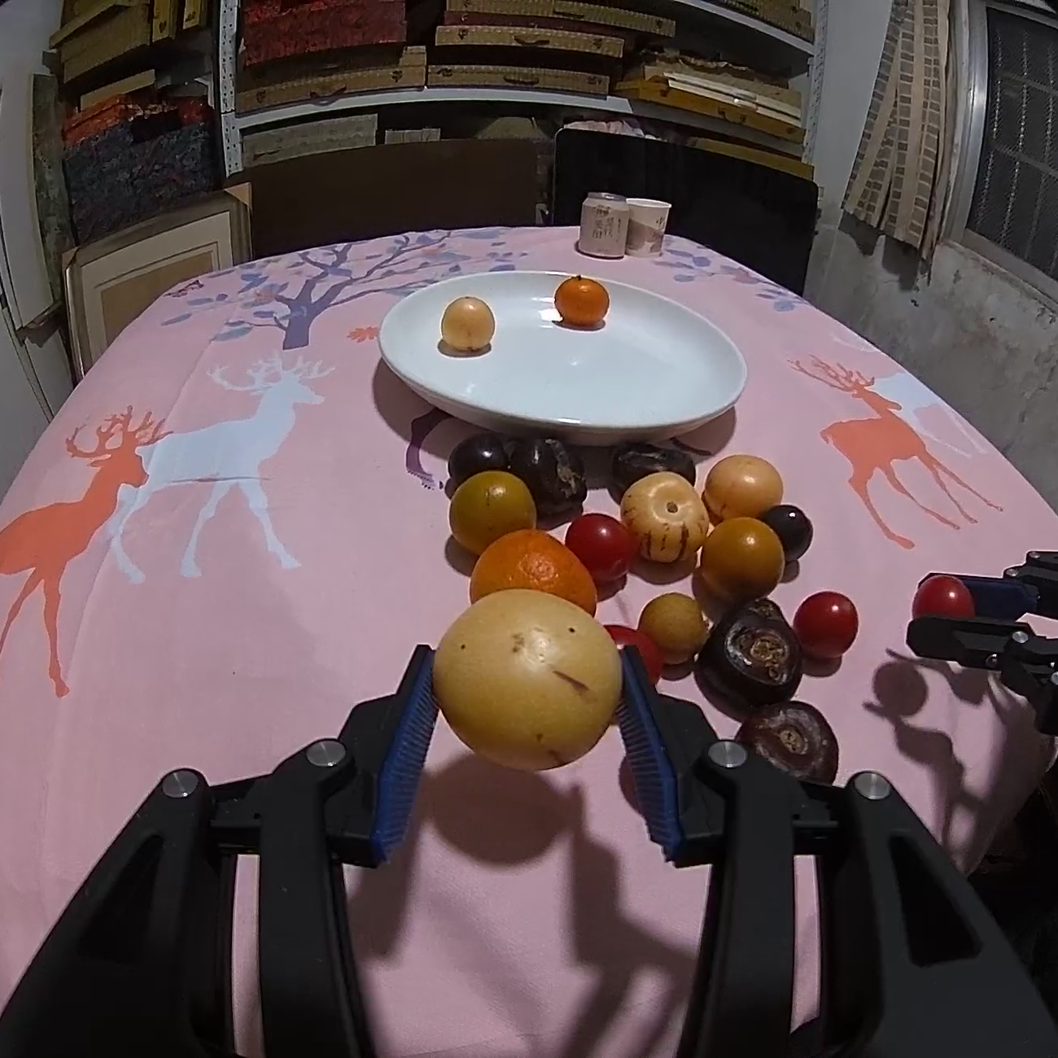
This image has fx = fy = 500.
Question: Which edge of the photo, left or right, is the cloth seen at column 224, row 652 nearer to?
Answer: left

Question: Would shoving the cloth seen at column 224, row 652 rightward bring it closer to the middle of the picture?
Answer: yes

